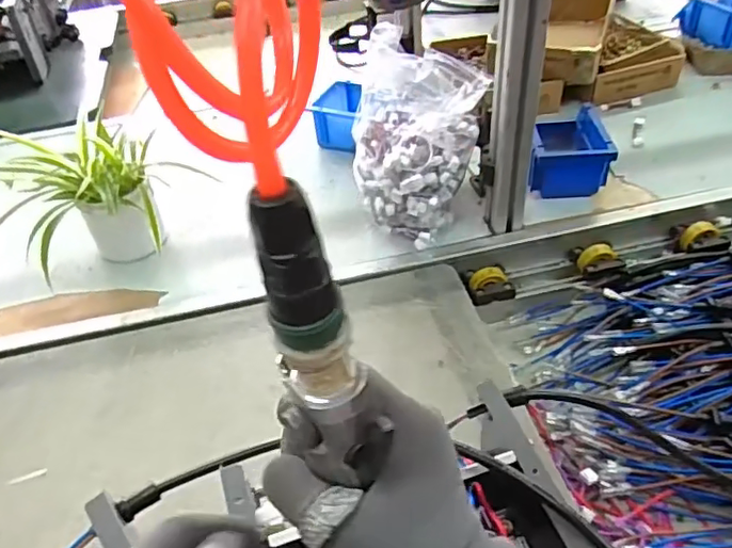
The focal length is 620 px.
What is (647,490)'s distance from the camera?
60.8 cm

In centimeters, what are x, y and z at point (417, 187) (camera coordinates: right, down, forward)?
(6.1, -10.3, 72.9)

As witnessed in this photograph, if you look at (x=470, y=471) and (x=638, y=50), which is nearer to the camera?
(x=470, y=471)

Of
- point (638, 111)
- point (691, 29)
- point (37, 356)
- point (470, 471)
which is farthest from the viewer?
point (691, 29)

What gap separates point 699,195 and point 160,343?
0.71 metres

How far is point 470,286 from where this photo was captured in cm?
76.7

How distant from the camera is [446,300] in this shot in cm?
72.6

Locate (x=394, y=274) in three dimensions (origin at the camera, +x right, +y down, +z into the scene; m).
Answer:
(0.035, 0.001, 0.766)

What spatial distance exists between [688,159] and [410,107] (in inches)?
17.04

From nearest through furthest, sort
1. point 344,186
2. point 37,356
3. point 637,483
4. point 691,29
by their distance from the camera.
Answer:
point 637,483
point 37,356
point 344,186
point 691,29

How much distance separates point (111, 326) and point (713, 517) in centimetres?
66.8

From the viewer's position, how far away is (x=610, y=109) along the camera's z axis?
994 millimetres

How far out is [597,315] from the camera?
2.518 ft

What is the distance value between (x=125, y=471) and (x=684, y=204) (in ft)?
2.47

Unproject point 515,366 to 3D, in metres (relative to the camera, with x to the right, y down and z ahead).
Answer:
(0.177, 0.109, 0.730)

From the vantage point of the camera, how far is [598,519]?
1.900 ft

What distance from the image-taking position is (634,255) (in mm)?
823

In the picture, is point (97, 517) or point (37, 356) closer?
point (97, 517)

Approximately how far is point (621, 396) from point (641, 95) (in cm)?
57.6

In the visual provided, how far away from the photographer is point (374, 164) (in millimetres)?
750

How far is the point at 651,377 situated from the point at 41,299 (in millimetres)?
724

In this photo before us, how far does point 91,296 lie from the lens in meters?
0.77

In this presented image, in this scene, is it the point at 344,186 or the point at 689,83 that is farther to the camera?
the point at 689,83
